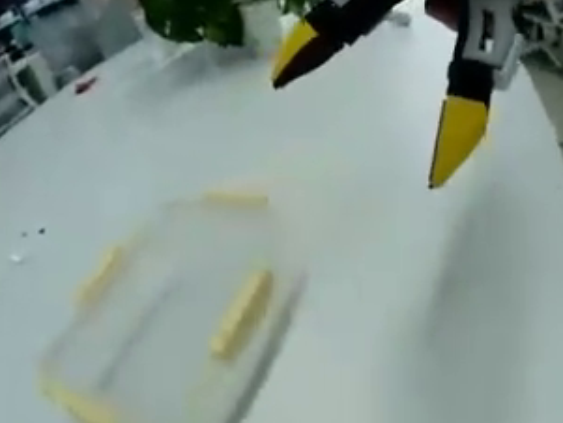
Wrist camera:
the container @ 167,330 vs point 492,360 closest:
point 492,360
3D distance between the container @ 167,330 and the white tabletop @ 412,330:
18.2 centimetres
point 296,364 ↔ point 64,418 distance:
17.7 centimetres
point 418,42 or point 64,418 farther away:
point 418,42
